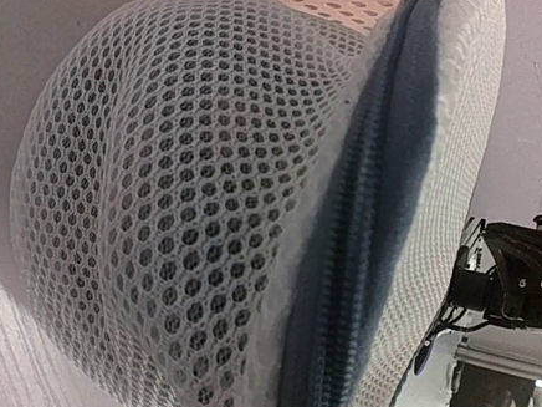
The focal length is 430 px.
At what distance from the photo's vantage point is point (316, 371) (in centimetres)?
6.2

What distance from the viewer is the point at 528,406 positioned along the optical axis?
1736 mm

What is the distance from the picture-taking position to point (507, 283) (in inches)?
11.57

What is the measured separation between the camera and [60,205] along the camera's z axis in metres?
0.109

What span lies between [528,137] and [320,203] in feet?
2.465

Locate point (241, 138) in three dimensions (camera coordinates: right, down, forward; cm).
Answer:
(-0.6, -1.3, 8.6)

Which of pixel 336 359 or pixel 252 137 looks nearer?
pixel 336 359

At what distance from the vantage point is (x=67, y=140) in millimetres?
107

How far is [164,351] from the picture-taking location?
0.074m

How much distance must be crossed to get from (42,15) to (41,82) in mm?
26

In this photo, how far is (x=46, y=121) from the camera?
0.354 ft

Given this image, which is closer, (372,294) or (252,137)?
(372,294)

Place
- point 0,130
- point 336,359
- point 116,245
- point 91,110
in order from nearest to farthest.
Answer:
point 336,359 < point 116,245 < point 91,110 < point 0,130

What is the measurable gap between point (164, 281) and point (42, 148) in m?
0.062

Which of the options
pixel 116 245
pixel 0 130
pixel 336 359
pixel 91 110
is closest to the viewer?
pixel 336 359

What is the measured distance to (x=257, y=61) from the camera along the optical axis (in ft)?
0.303

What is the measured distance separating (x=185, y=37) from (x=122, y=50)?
0.020 meters

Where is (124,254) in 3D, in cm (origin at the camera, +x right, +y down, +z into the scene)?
(-2.9, 1.0, 8.2)

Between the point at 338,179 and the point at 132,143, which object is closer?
the point at 338,179

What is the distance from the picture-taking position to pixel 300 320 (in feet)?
0.209

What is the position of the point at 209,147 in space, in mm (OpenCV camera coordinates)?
(-12, -11, 84)

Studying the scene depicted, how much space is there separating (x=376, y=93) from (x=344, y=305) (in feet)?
0.115

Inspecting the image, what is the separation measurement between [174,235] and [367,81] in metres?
0.045
